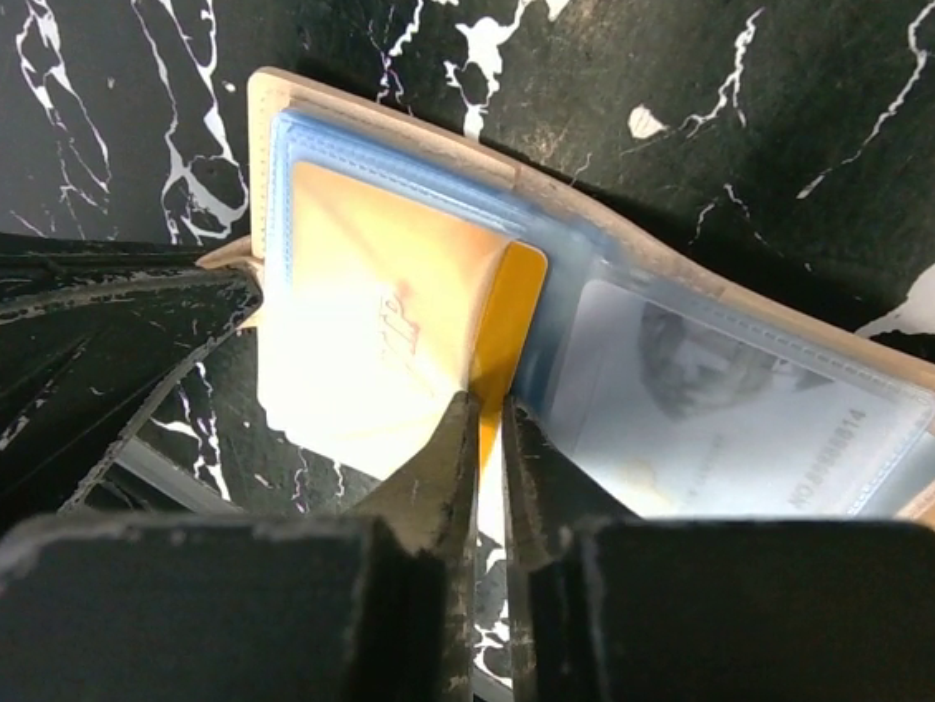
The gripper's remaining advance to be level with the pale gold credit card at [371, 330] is 1.1 cm.
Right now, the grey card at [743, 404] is 5.6 cm from the gripper tips.
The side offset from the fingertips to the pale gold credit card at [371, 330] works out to 2.7 cm left.
